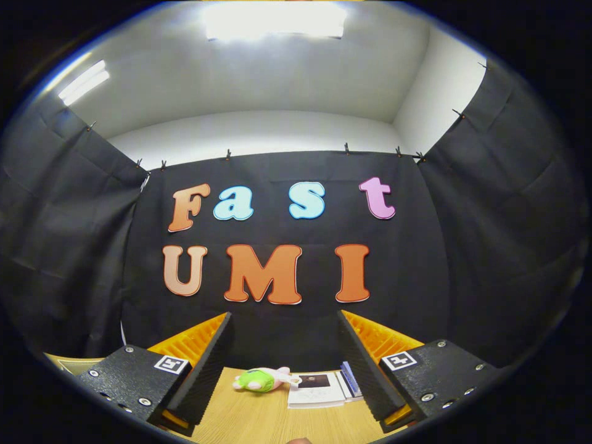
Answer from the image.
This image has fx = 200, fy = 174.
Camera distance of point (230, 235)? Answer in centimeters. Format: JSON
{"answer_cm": 102.3}
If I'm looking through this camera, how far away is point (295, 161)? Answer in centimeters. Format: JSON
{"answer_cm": 128.5}
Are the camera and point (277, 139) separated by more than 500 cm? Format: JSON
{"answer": false}
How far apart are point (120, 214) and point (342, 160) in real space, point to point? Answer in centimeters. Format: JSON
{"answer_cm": 156.0}
